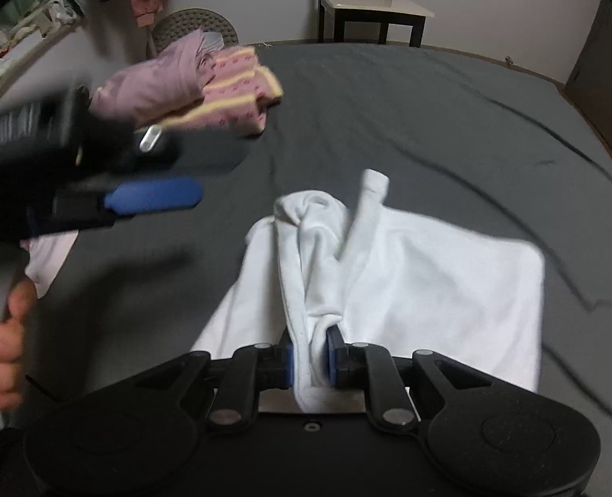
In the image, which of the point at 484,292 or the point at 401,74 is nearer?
the point at 484,292

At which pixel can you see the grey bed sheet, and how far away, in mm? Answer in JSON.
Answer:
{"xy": [387, 119], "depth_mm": 311}

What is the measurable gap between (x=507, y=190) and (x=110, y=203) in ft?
1.15

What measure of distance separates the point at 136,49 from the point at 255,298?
1.62 metres

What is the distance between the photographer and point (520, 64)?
1428mm

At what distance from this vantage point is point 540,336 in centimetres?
17.9

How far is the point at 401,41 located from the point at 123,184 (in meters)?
1.85

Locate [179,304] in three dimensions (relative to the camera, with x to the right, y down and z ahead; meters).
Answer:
(-0.099, 0.042, 0.212)

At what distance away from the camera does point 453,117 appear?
0.32m

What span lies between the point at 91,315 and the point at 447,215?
33.5cm

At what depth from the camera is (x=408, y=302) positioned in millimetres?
172

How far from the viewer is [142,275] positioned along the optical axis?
8.86 inches

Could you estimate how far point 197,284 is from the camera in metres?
0.22

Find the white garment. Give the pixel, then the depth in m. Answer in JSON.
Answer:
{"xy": [446, 289], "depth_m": 0.175}

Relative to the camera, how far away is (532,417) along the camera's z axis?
0.140 ft

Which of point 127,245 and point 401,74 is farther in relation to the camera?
point 401,74

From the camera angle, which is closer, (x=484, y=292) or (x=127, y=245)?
(x=484, y=292)

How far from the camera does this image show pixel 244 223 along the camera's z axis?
247mm

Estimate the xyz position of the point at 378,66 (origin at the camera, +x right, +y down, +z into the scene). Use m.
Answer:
(0.110, -0.283, 0.382)
